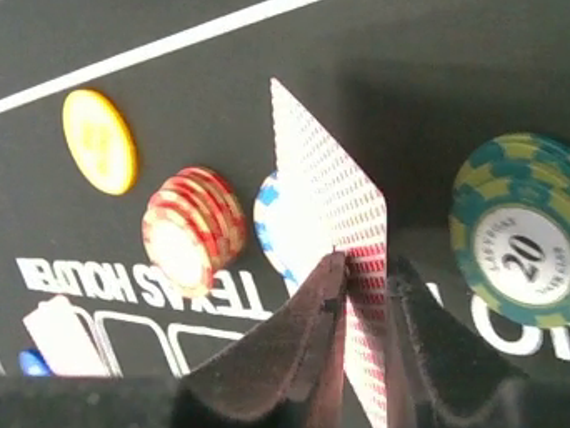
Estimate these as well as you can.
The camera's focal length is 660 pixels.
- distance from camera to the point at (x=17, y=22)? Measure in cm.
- 32.5 cm
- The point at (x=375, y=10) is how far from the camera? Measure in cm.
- 17.5 cm
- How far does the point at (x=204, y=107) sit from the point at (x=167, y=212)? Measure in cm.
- 4.2 cm
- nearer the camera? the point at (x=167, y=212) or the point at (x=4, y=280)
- the point at (x=167, y=212)
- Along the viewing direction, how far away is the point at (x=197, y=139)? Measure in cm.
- 25.8 cm
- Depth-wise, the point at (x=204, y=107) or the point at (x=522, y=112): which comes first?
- the point at (x=522, y=112)
